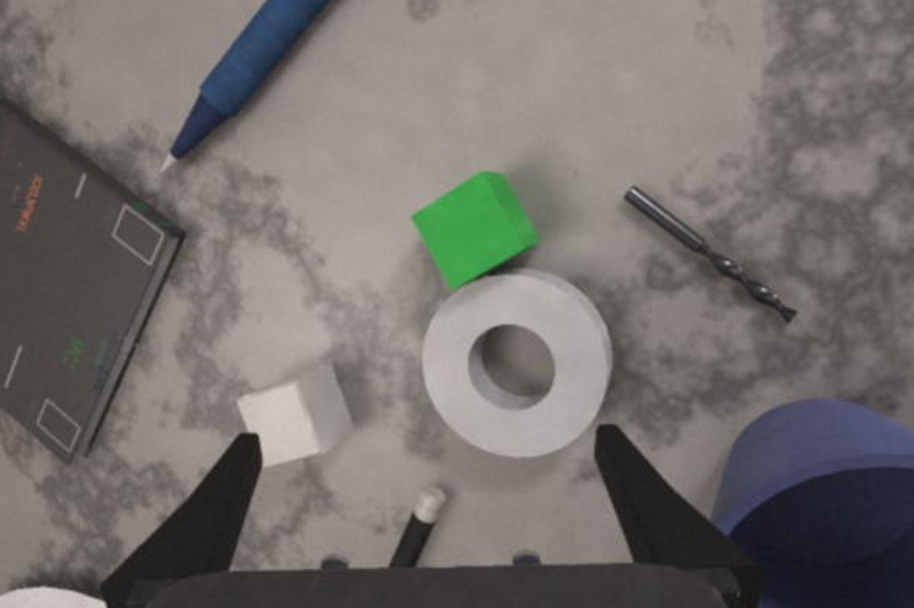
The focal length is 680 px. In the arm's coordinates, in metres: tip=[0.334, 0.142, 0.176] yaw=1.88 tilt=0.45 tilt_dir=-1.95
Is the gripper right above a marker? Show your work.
Marker: at (267, 39)
Going straight down, the gripper lands at: (510, 360)
Error right in the picture ≈ -0.090 m
Error up in the picture ≈ 0.123 m
Picture right, in the arm's axes = (cos(yaw), sin(yaw)) = (cos(1.88), sin(1.88)) = (-0.304, 0.953)
Picture up, in the arm's axes = (-sin(yaw), cos(yaw)) = (-0.953, -0.304)
Move = error right × picture right + error up × picture up = -0.090 × (-0.304, 0.953) + 0.123 × (-0.953, -0.304) = (-0.090, -0.123) m
New position = tip + move = (0.334, 0.142) + (-0.090, -0.123) = (0.244, 0.019) m
Length of the move = √((-0.090)² + (-0.123)²) = 0.152 m
Lined up (within 0.02 m)? 0.152 ≥ 0.02, so no
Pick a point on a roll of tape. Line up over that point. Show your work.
Roll of tape: at (501, 409)
Going straight down, the gripper lands at: (510, 360)
Error right in the picture ≈ 0.002 m
Error up in the picture ≈ -0.014 m
Picture right, in the arm's axes = (cos(yaw), sin(yaw)) = (cos(1.88), sin(1.88)) = (-0.304, 0.953)
Picture up, in the arm's axes = (-sin(yaw), cos(yaw)) = (-0.953, -0.304)
Move = error right × picture right + error up × picture up = 0.002 × (-0.304, 0.953) + (-0.014) × (-0.953, -0.304) = (0.013, 0.006) m
New position = tip + move = (0.334, 0.142) + (0.013, 0.006) = (0.347, 0.148) m
Length of the move = √(0.013² + 0.006²) = 0.014 m
Already lined up (within 0.02 m)? 0.014 < 0.02, so yes
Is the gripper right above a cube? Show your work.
Cube: at (474, 228)
Going straight down, the gripper lands at: (510, 360)
Error right in the picture ≈ -0.005 m
Error up in the picture ≈ 0.052 m
Picture right, in the arm's axes = (cos(yaw), sin(yaw)) = (cos(1.88), sin(1.88)) = (-0.304, 0.953)
Picture up, in the arm's axes = (-sin(yaw), cos(yaw)) = (-0.953, -0.304)
Move = error right × picture right + error up × picture up = -0.005 × (-0.304, 0.953) + 0.052 × (-0.953, -0.304) = (-0.048, -0.021) m
New position = tip + move = (0.334, 0.142) + (-0.048, -0.021) = (0.286, 0.121) m
Length of the move = √((-0.048)² + (-0.021)²) = 0.052 m
Lined up (within 0.02 m)? 0.052 ≥ 0.02, so no
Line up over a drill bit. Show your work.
Drill bit: at (704, 248)
Going straight down, the gripper lands at: (510, 360)
Error right in the picture ≈ 0.067 m
Error up in the picture ≈ 0.044 m
Picture right, in the arm's axes = (cos(yaw), sin(yaw)) = (cos(1.88), sin(1.88)) = (-0.304, 0.953)
Picture up, in the arm's axes = (-sin(yaw), cos(yaw)) = (-0.953, -0.304)
Move = error right × picture right + error up × picture up = 0.067 × (-0.304, 0.953) + 0.044 × (-0.953, -0.304) = (-0.062, 0.050) m
New position = tip + move = (0.334, 0.142) + (-0.062, 0.050) = (0.272, 0.192) m
Length of the move = √((-0.062)² + 0.050²) = 0.080 m
Already lined up (within 0.02 m)? 0.080 ≥ 0.02, so no
